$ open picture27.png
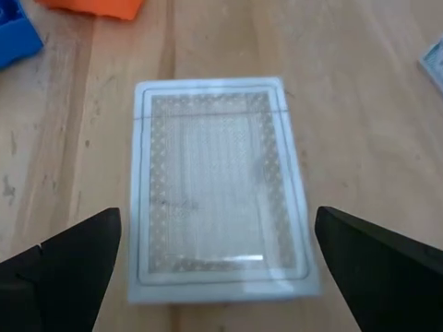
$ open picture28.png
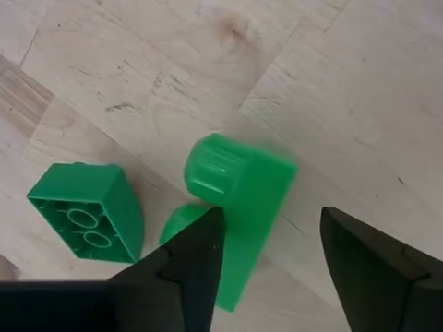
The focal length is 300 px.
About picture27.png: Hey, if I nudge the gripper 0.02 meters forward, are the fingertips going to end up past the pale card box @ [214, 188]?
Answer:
Yes
